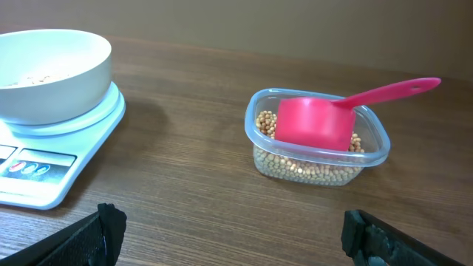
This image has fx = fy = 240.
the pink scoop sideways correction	Right 0.082 m.
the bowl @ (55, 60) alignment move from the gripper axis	Left 0.267 m, then up 0.023 m.
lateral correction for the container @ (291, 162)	Right.
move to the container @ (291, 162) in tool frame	Right 0.062 m, then down 0.069 m, then forward 0.156 m.
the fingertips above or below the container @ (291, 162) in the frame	Below.
